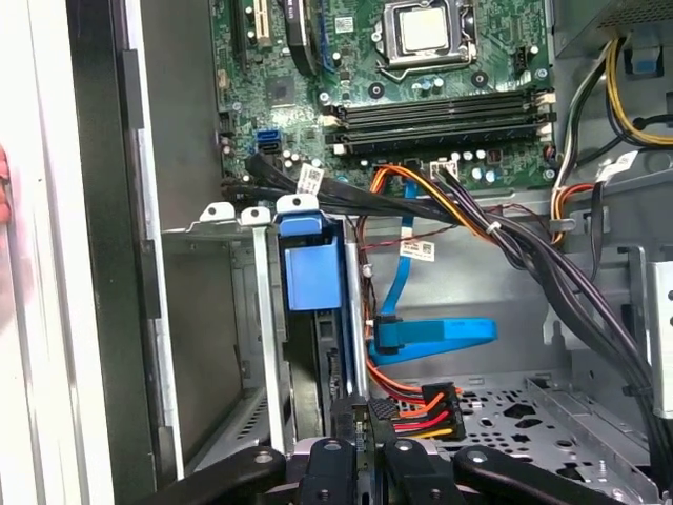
closer to camera: the spot at (512, 322) or the spot at (131, 401)? the spot at (131, 401)
Where in the image do you see the drive cage, and how far from the camera (in m)? (261, 317), 0.178 metres
What is the true 3D distance from the spot at (426, 488) to the spot at (352, 483)? The distance is about 0.016 metres.
